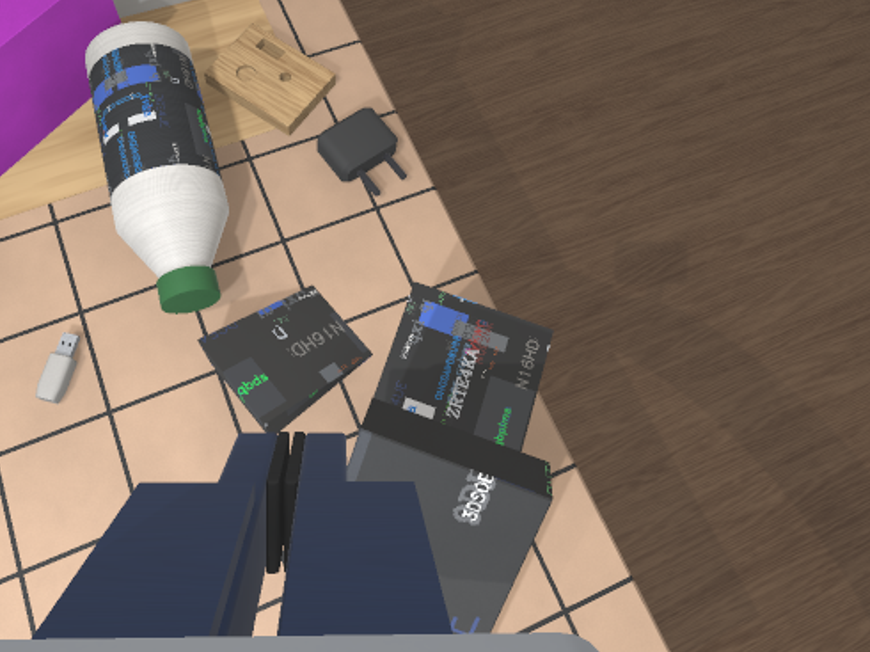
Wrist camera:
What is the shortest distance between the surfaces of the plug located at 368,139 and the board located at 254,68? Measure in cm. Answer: 2 centimeters.
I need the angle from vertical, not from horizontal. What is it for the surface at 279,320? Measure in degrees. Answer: 58°.
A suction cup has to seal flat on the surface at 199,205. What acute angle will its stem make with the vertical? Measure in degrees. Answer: 46°.
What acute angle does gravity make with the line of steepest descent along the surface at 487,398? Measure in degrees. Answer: 90°.
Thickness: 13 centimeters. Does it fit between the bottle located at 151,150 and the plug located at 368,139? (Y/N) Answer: N.
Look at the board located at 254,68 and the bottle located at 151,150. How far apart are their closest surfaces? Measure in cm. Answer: 1 centimeter.
